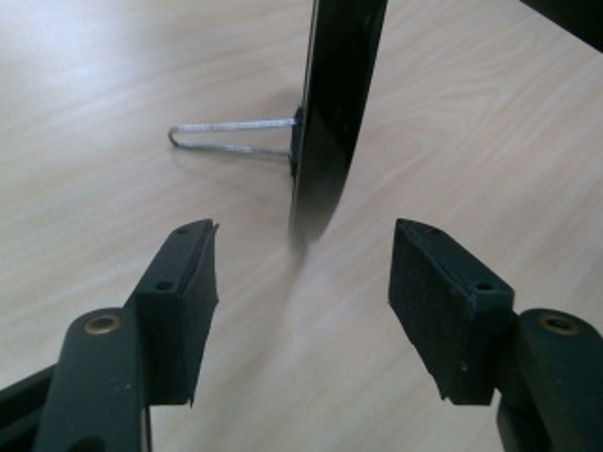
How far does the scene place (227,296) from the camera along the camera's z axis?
18.8 cm

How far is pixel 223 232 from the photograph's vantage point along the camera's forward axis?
0.676ft

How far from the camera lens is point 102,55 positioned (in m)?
0.252

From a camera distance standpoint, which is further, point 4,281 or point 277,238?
point 277,238

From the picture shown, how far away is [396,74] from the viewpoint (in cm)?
33.2

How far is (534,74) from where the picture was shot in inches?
15.49

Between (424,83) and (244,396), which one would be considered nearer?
(244,396)

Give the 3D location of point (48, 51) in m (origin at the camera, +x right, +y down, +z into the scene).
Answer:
(-0.159, -0.109, 0.241)

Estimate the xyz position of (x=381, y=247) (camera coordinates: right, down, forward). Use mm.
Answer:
(43, 12, 230)

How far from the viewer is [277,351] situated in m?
0.181

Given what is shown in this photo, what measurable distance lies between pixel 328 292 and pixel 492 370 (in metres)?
0.129

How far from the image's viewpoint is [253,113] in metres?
0.261

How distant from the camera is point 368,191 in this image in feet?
0.824

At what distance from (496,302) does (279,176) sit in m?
0.177

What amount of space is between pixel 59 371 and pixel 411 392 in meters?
0.166

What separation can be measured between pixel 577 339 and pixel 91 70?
0.893 ft

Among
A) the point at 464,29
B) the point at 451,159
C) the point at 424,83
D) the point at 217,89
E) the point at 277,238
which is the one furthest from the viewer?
the point at 464,29

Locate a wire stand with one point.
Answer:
(232, 138)
